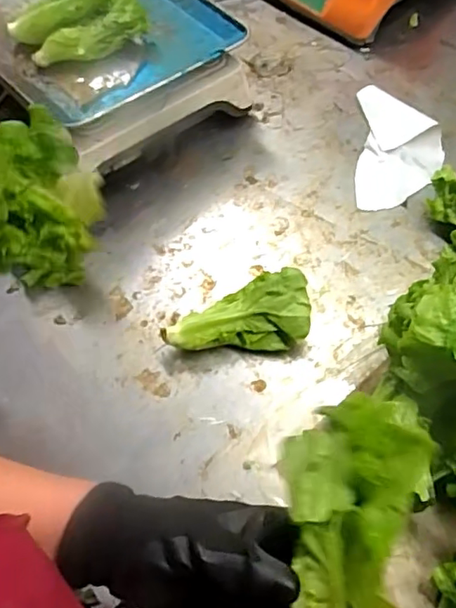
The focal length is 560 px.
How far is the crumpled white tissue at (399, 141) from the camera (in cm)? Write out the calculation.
Endpoints: (374, 85), (374, 211)
True size ≈ 14.9 cm
Size in the image = 211 − 85 = 126 px
Depth = focal length × true size ÷ size in the image = 560 × 14.9 ÷ 126 = 66.2 cm
